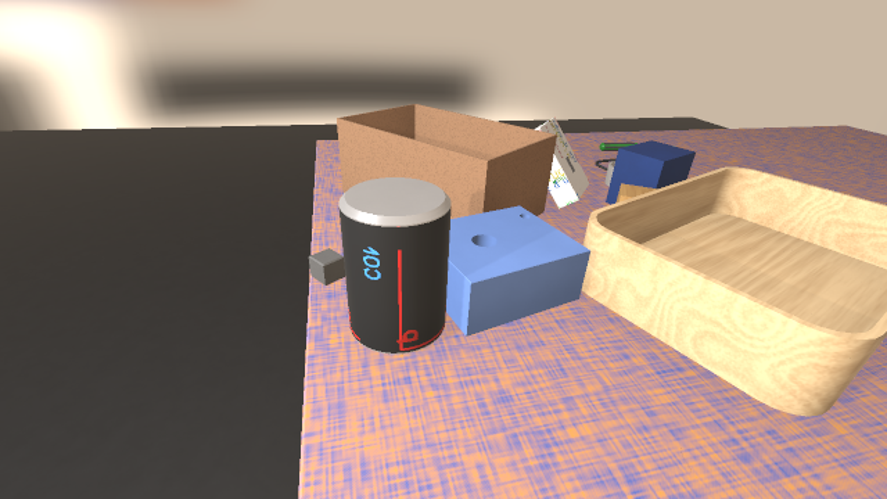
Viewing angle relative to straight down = 60°
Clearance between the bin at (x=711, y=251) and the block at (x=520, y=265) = 1.1cm
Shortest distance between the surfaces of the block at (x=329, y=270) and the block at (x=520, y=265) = 6.3cm
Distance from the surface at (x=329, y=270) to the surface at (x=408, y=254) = 13.6cm
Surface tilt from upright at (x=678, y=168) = 0°
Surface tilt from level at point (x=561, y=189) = 89°
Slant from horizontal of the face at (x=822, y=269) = 0°
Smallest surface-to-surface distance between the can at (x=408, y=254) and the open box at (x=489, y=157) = 10.2cm
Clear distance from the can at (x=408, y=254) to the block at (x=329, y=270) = 4.6cm
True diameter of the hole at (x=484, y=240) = 2.2cm
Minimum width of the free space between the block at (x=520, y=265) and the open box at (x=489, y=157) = 0.9cm
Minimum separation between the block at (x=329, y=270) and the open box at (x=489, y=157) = 12.2cm
